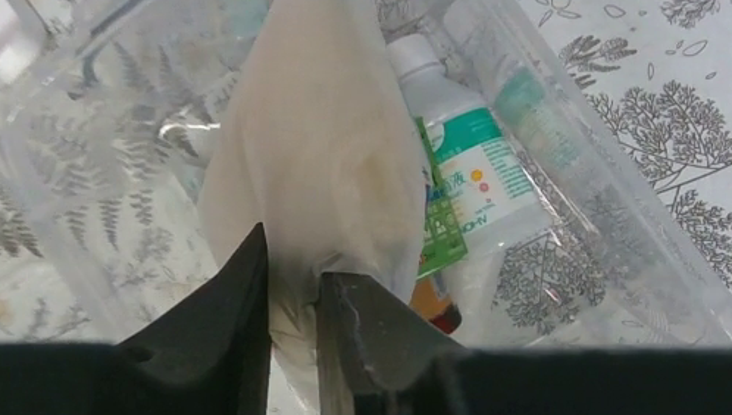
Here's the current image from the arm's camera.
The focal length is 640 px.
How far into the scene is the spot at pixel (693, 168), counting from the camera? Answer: It's about 304 mm away.
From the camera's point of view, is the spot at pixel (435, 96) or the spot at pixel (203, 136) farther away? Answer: That would be the spot at pixel (203, 136).
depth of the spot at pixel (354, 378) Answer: Looks like 68 mm.
